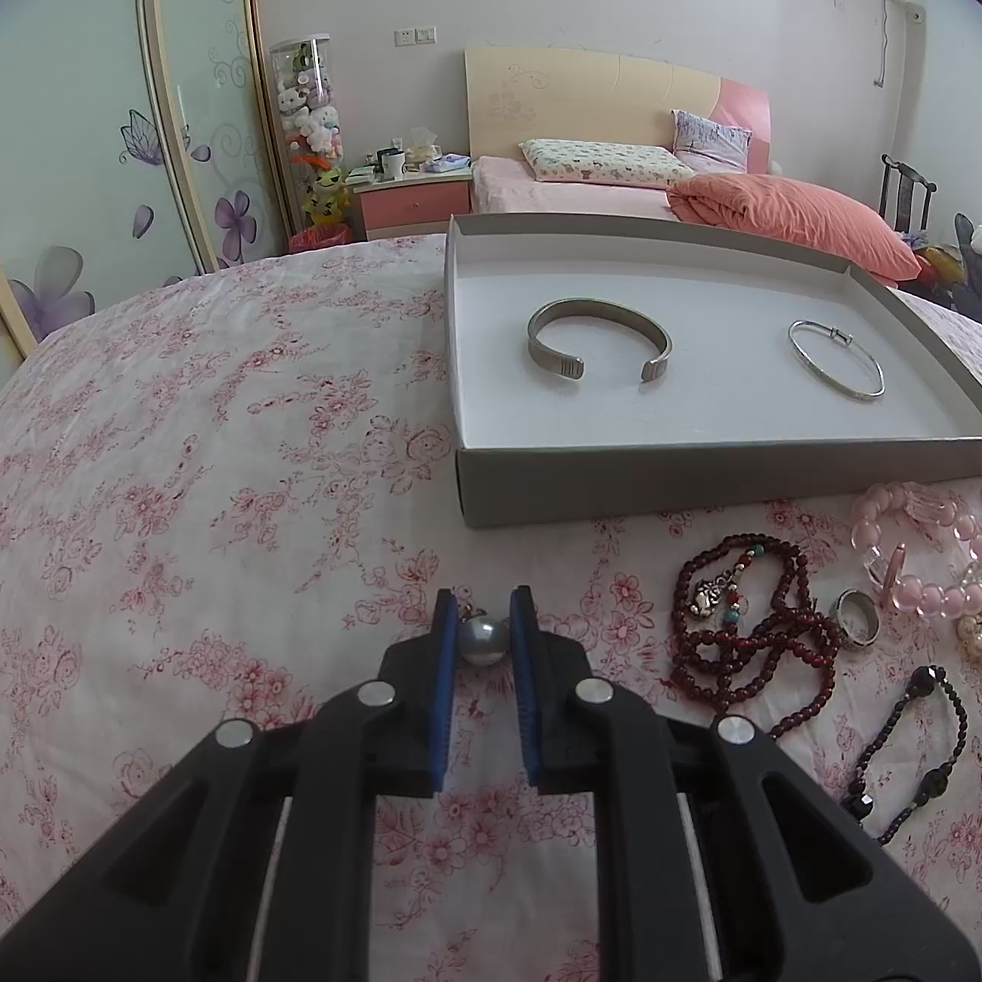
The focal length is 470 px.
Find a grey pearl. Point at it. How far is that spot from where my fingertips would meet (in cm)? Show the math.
Where the fingertips would meet: at (483, 614), depth ≈ 13.1 cm
Grey pearl: at (483, 643), depth ≈ 11.4 cm
Ahead = object depth - fingertip depth = 11.4 - 13.1 = -1.7 cm
Right of the fingertips ≈ 0.0 cm
Down from the fingertips ≈ 0.3 cm
Total distance = √(ahead² + right² + down²) = √((-1.7)² + 0.0² + 0.3²) = 1.7 cm
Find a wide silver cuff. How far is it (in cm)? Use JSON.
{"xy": [600, 337], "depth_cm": 21.0}
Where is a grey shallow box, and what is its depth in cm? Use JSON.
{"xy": [728, 484], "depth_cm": 13.5}
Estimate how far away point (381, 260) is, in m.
0.288
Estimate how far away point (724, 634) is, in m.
0.113
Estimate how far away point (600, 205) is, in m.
1.213
